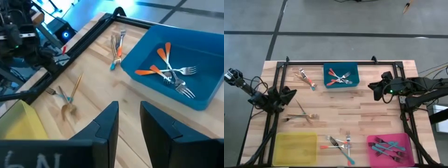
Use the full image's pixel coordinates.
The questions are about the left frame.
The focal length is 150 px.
### 80cm: is the blue bin at x=189, y=60 farther than that from the camera? (yes/no)
no

### So is the spot at pixel x=83, y=107 further from the camera than 100cm, would you say? (yes/no)
no

### Tell me how far into the scene the spot at pixel x=81, y=125 sits, measured from the camera.
48.3cm

### how about the spot at pixel x=168, y=67, is it farther than 80cm from the camera
(yes/no)
no

### What's the depth to the spot at pixel x=58, y=108?
57.8cm

### Guess how far the spot at pixel x=136, y=47 is from the lens.
47.2cm

### What's the distance from my viewpoint to the spot at pixel x=12, y=15?
56.0cm

### How far is the spot at pixel x=22, y=95 from me, looking through this camera?
65.3cm

